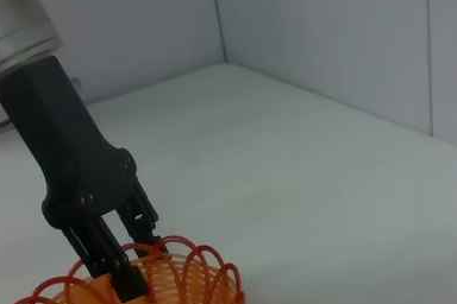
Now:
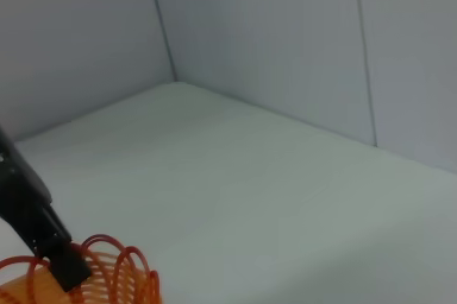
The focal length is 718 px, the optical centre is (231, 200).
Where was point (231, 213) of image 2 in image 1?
[280, 193]
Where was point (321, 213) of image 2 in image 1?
[373, 198]
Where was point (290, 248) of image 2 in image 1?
[341, 231]
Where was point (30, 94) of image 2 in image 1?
[80, 66]
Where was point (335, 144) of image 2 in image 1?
[388, 131]
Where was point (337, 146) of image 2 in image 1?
[390, 134]
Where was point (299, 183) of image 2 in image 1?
[350, 168]
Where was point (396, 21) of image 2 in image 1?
out of view
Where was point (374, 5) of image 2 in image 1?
out of view
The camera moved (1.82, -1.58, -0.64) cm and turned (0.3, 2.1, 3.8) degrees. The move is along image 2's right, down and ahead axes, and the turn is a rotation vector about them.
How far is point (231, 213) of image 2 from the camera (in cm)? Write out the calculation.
Same point in image 1: (280, 193)
Lens distortion: small
Corrected for the turn = (280, 193) rotated by (-0.3, -2.1, -3.8) degrees = (253, 194)
Disparity in x = 253 - 231 = 22 px
Pixels from centre = 253 - 231 = 22 px
Depth = (focal length * move right - pixels from centre * move ahead) / disparity = (718 * 1.82 - 22 * (-0.64)) / 22 = (1306.76 - (-14.08)) / 22 = 1320.84 / 22 = 60.0 cm
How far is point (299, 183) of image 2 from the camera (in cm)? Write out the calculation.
Same point in image 1: (350, 168)
Lens distortion: small
Corrected for the turn = (350, 168) rotated by (-0.3, -2.1, -3.8) degrees = (321, 165)
Disparity in x = 321 - 299 = 22 px
Pixels from centre = 321 - 231 = 90 px
Depth = (focal length * move right - pixels from centre * move ahead) / disparity = (718 * 1.82 - 90 * (-0.64)) / 22 = (1306.76 - (-57.6)) / 22 = 1364.36 / 22 = 62.0 cm
